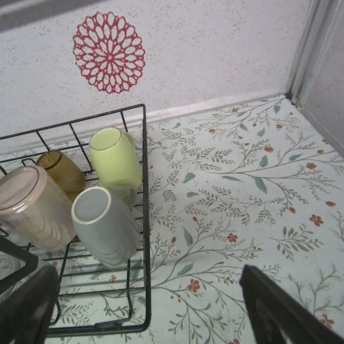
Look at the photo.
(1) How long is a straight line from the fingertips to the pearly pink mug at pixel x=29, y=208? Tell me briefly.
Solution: About 22.2 cm.
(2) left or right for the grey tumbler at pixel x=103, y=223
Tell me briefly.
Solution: From what I can see, left.
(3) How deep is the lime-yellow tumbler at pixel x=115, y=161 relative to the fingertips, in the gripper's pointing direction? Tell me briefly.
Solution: 22.1 cm or so.
